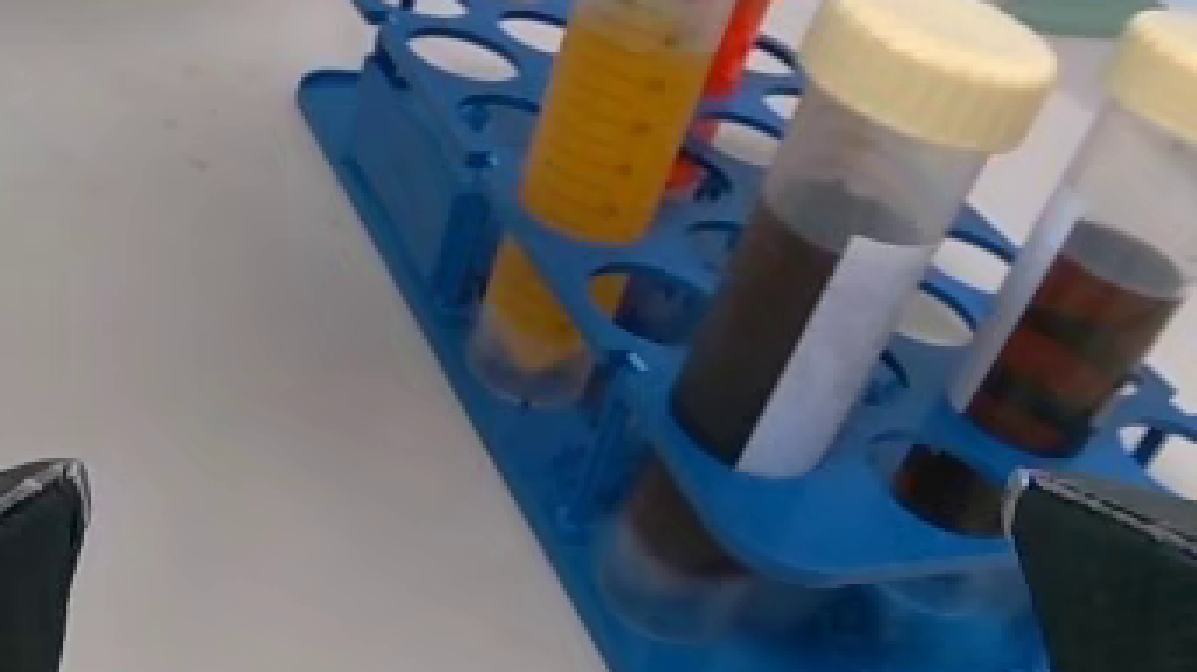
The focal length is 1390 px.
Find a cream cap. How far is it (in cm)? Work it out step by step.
Pixel: (904, 50)
Opposite edges: (821, 8), (1033, 114)
Size in the image = sqrt((1033 - 821)^2 + (114 - 8)^2) = 237 px
Real size ≈ 3.3 cm
Depth = focal length * real size / size in the image = 1390 * 3.3 / 237 = 19.4 cm
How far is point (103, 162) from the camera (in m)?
0.340
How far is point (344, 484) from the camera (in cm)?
26.7
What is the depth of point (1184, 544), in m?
0.080
